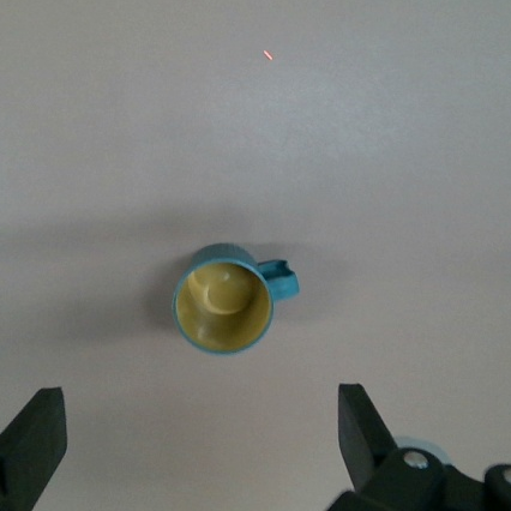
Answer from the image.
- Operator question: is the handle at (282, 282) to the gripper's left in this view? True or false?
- false
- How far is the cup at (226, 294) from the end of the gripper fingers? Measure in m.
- 0.308 m in a straight line.
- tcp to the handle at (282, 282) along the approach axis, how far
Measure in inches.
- That'd be 8.9 in.
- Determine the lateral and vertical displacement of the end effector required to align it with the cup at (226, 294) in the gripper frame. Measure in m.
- It's 0.007 m to the right and 0.046 m down.
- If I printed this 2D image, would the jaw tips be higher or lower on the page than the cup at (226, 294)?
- The jaw tips are lower in the 2D image.
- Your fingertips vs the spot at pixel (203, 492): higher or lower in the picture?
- In the picture, the fingertips appear higher than the spot at pixel (203, 492).
